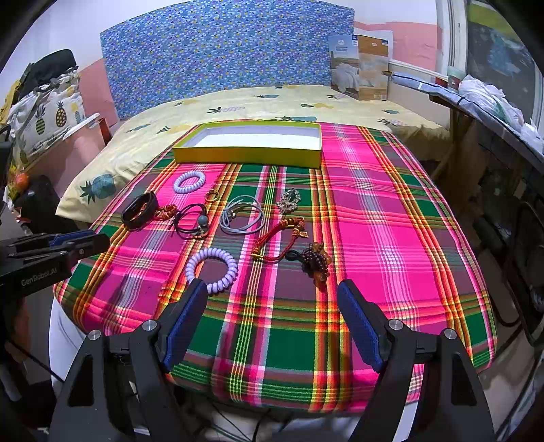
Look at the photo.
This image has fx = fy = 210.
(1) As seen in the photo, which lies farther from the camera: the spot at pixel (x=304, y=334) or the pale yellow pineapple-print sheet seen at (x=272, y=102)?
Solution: pale yellow pineapple-print sheet seen at (x=272, y=102)
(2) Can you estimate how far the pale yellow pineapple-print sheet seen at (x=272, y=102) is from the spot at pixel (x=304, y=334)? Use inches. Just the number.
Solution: 46.7
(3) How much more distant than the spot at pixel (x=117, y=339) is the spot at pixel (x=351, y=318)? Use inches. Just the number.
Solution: 1.1
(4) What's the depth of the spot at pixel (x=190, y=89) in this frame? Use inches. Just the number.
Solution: 47.3
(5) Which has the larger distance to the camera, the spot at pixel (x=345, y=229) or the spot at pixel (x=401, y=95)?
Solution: spot at pixel (x=401, y=95)
